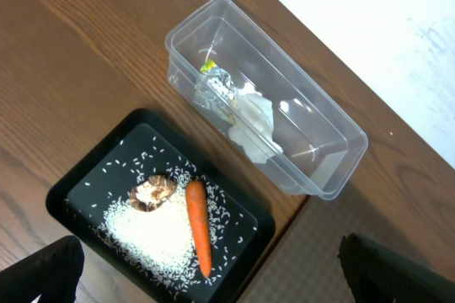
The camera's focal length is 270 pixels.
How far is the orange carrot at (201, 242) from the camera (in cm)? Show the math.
Real span ≈ 13.7 cm
Edge pixels: (193, 180), (207, 277)
Apparent span = √((207 − 193)² + (277 − 180)²) = 98 px
Distance = focal length × real span ÷ apparent span = 270 × 13.7 ÷ 98 = 37.7 cm
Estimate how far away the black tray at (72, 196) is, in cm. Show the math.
Real span ≈ 28.6 cm
Edge pixels: (90, 152), (241, 283)
Apparent span = √((241 − 90)² + (283 − 152)²) = 200 px
Distance = focal length × real span ÷ apparent span = 270 × 28.6 ÷ 200 = 38.6 cm
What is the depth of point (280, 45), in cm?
53.5
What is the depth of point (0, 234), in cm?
34.1
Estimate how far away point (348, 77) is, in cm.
56.6
